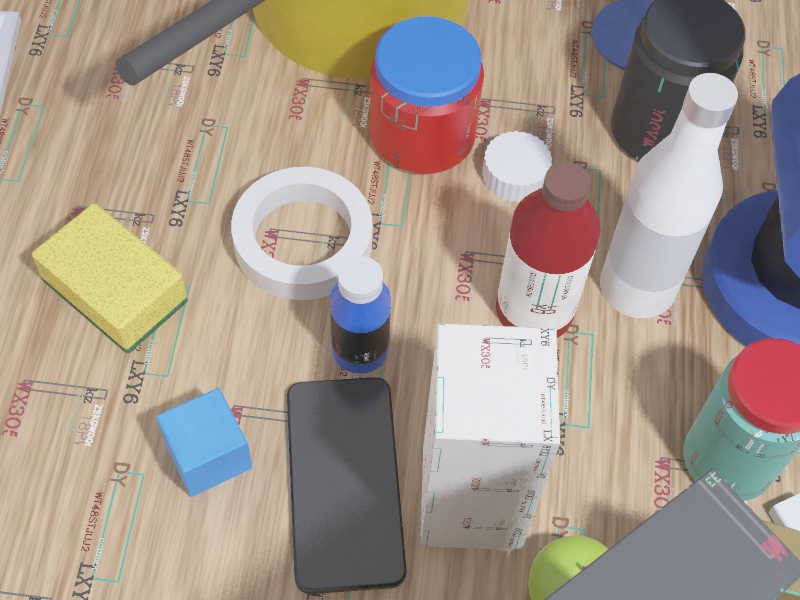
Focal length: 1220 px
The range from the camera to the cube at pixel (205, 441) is 32.3 inches.
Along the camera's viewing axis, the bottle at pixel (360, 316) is 32.8 inches out.
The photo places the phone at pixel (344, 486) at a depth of 33.4 inches.
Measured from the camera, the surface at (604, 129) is 40.3 inches away.
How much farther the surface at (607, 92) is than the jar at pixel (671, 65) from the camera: 5.5 inches.
